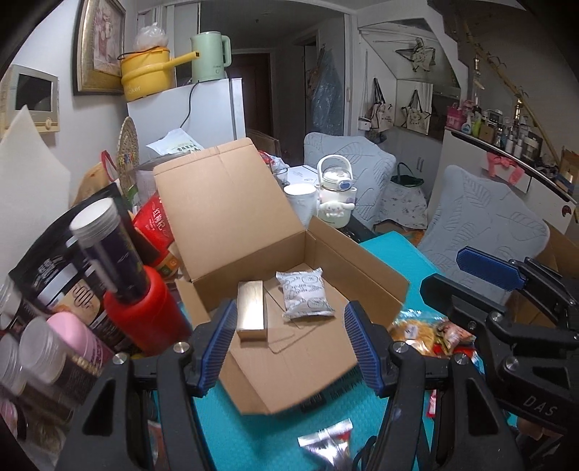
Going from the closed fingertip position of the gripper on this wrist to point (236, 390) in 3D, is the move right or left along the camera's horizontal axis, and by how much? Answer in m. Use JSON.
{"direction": "left", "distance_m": 0.052}

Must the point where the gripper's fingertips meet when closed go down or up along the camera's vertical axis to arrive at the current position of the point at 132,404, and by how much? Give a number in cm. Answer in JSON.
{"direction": "down", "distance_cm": 1.9}

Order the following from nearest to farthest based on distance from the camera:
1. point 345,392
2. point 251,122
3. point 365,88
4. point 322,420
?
1. point 322,420
2. point 345,392
3. point 365,88
4. point 251,122

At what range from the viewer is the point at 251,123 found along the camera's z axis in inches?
132.74

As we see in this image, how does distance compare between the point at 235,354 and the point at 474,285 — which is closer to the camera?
the point at 235,354

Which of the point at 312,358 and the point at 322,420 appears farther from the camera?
the point at 312,358

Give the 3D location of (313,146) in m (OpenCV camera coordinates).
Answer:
(0.103, -0.399, 0.840)

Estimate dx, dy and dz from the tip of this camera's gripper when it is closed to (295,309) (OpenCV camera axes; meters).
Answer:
(0.013, 0.070, 0.220)

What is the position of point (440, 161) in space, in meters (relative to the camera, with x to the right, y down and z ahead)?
(1.190, -0.651, 1.346)

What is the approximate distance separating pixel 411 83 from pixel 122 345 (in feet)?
9.196

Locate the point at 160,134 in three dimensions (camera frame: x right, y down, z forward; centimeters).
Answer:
(-52.8, -45.7, 72.5)

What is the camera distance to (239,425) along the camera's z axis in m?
0.226

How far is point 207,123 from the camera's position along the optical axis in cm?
79.2

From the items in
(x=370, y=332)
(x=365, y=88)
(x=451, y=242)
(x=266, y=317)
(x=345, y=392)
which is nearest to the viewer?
(x=370, y=332)

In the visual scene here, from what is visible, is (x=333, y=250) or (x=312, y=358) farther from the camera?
(x=333, y=250)

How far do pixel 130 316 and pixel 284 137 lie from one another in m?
3.627

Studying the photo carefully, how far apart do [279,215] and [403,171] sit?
6.530 ft

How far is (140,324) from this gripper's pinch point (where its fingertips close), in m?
0.215

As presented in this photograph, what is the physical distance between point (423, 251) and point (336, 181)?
0.438 meters

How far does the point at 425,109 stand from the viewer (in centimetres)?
178.4

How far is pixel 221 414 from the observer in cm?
23.8

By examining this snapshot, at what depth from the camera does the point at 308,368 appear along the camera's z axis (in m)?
0.297

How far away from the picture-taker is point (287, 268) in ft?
1.485

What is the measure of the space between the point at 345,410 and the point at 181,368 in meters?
0.284

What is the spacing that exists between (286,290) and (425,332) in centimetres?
24.6

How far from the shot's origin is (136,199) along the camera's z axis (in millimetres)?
484

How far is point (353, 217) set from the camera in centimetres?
65.1
